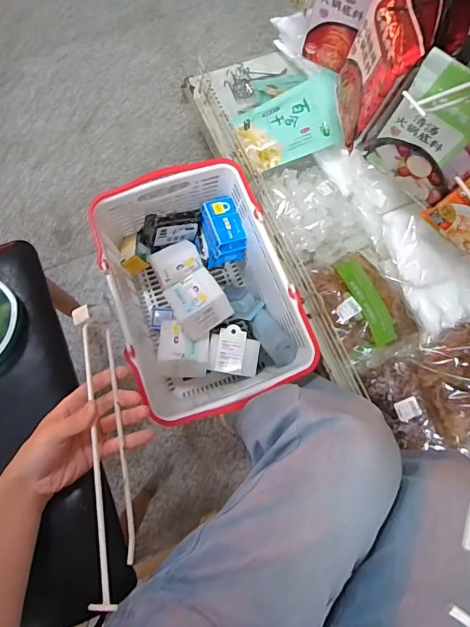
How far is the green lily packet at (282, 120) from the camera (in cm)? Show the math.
Endpoints: (237, 137), (337, 100)
Physical span: about 21.5 cm
Span in the image = sqrt((337 - 237)^2 + (137 - 100)^2) = 107 px
Focal length: about 430 px
Distance = focal length * physical span / span in the image = 430 * 21.5 / 107 = 86.4 cm
